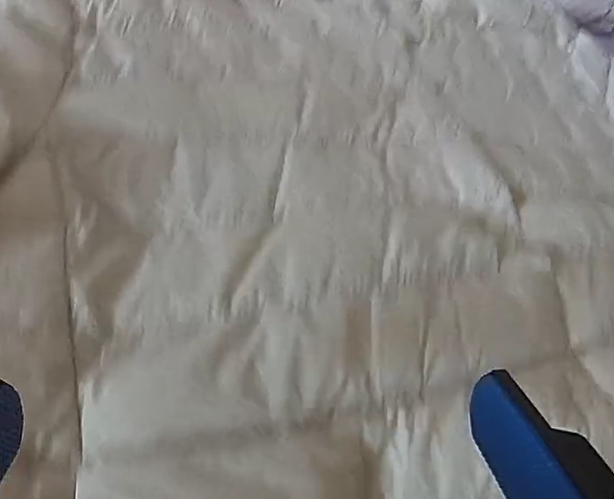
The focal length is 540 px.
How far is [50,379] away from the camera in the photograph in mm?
150

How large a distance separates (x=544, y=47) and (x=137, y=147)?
1.195 feet

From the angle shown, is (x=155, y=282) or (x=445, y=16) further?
(x=445, y=16)

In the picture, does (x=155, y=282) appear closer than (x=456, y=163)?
Yes

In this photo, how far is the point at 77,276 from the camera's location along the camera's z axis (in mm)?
177

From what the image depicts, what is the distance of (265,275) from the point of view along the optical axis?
19.8 centimetres

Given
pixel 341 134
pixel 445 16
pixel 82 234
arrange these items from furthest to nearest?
pixel 445 16 → pixel 341 134 → pixel 82 234

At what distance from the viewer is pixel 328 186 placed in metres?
0.237

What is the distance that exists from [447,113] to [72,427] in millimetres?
256

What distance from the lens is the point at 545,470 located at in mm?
79

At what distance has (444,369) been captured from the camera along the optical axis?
0.189 metres

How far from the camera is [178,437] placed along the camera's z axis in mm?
151

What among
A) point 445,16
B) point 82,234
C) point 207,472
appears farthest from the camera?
point 445,16

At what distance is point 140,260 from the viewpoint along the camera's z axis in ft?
0.623

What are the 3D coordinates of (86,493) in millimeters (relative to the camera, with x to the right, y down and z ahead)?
(-61, 70, 134)

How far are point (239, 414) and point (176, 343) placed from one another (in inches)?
1.26

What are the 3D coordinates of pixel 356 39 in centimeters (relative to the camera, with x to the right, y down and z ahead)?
(3.3, -13.2, 32.6)

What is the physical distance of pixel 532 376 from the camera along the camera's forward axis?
0.194 meters

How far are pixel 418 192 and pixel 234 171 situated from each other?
0.086m

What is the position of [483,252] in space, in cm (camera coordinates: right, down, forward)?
(7.8, 0.2, 23.1)

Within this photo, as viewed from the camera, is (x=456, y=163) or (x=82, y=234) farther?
(x=456, y=163)

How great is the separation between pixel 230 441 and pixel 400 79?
9.36 inches
